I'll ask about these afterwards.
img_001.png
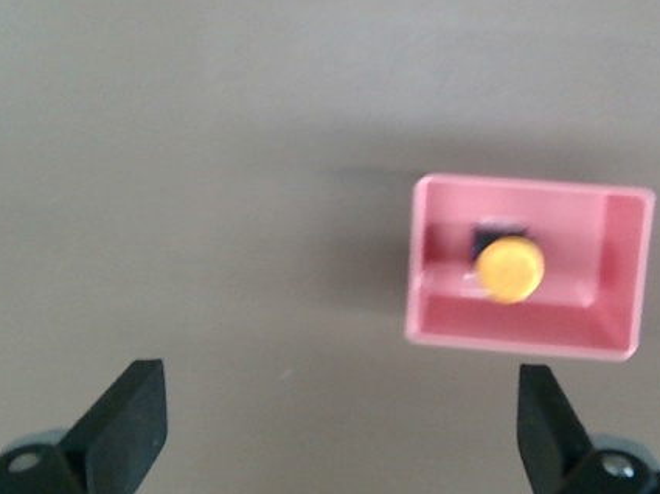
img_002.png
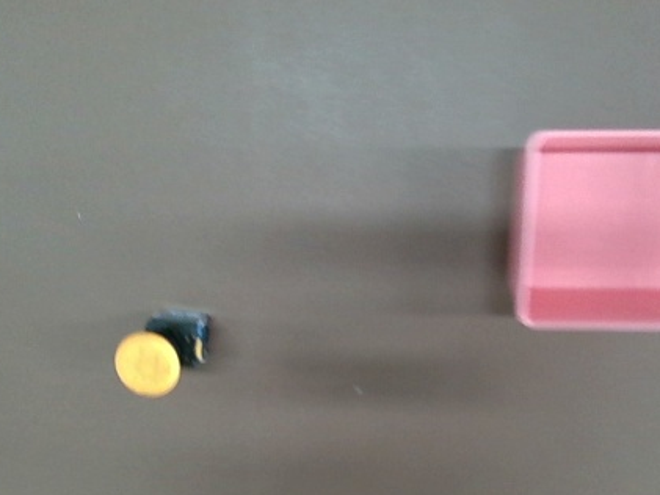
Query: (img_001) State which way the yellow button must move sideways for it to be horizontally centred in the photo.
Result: left
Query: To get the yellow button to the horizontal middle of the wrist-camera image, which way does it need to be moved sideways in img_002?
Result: right
